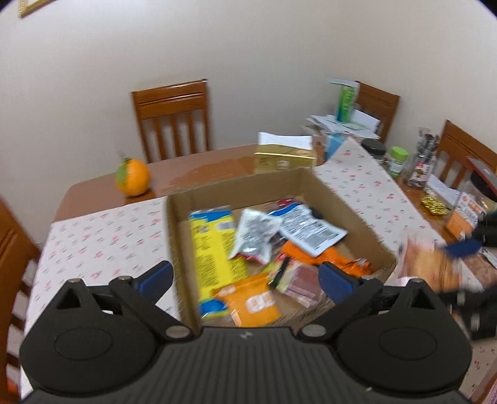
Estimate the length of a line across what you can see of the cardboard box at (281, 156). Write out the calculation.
Actual size ≈ 13.5 cm
Endpoints: (254, 159), (316, 154)
Size in pixels = √((316 - 254)² + (159 - 154)²) = 62 px
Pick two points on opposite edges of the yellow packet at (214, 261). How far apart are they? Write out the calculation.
Actual size ≈ 6.3 cm
Endpoints: (195, 264), (242, 259)
Size in pixels = √((242 - 195)² + (264 - 259)²) = 47 px
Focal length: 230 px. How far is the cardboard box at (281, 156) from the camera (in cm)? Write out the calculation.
Distance = focal length · actual size / size in pixels = 230 · 13.5 / 62 = 50.1 cm
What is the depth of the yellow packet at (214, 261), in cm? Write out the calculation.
Distance = focal length · actual size / size in pixels = 230 · 6.3 / 47 = 30.8 cm
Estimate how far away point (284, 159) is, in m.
0.483
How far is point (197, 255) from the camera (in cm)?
30.2
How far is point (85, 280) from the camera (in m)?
0.292
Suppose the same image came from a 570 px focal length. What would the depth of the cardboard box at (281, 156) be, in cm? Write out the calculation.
Distance = focal length · actual size / size in pixels = 570 · 13.5 / 62 = 124.1 cm
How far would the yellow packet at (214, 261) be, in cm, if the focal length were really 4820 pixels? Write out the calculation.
Distance = focal length · actual size / size in pixels = 4820 · 6.3 / 47 = 646.1 cm
